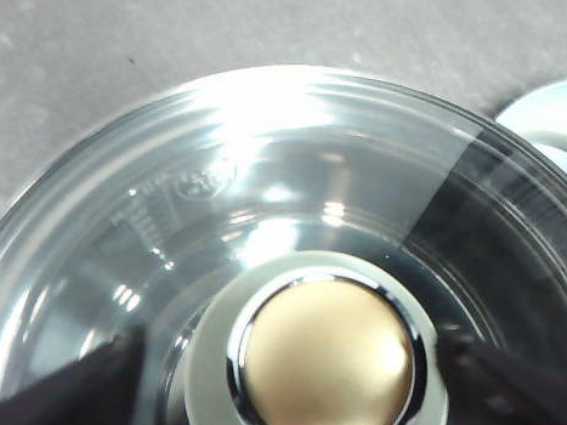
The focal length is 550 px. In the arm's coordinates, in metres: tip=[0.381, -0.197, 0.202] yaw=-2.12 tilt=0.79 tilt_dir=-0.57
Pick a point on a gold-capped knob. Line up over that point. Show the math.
Gold-capped knob: pixel (323, 362)
Going straight down, the gripper lands at: (292, 340)
Gap right in the image ≈ 0.007 m
Gap up in the image ≈ -0.006 m
Image right, in the arm's axes = (cos(yaw), sin(yaw)) = (cos(-2.12), sin(-2.12)) = (-0.522, -0.853)
Image up, in the arm's axes = (-sin(yaw), cos(yaw)) = (0.853, -0.522)
Move = gap right · image right + gap up · image up = 0.007 · (-0.522, -0.853) + (-0.006) · (0.853, -0.522) = (-0.009, -0.003) m
New position = tip + move = (0.381, -0.197) + (-0.009, -0.003) = (0.372, -0.200) m
Distance to move = √((-0.009)² + (-0.003)²) = 0.009 m
Lined up already (within 0.02 m)? 0.009 < 0.02, so yes
